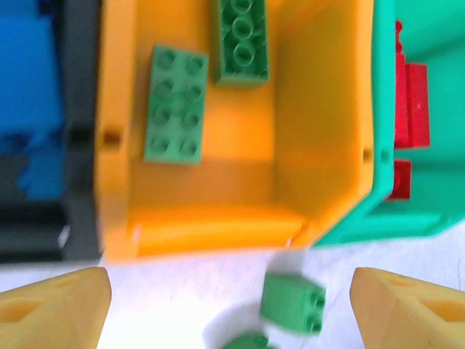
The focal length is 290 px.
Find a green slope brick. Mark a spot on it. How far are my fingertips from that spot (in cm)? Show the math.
Where the fingertips would meet: at (230, 283), depth ≈ 9.3 cm
Green slope brick: at (293, 301), depth ≈ 18.8 cm
Forward = object depth - fingertip depth = 18.8 - 9.3 = 9.5 cm
Right of the fingertips ≈ 4.2 cm
Down from the fingertips ≈ 4.8 cm
Distance = √(forward² + right² + down²) = √(9.5² + 4.2² + 4.8²) = 11.4 cm
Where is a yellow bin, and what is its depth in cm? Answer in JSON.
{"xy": [285, 167], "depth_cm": 18.9}
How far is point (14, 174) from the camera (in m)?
0.15
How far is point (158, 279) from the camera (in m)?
0.18
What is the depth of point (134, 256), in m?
0.14
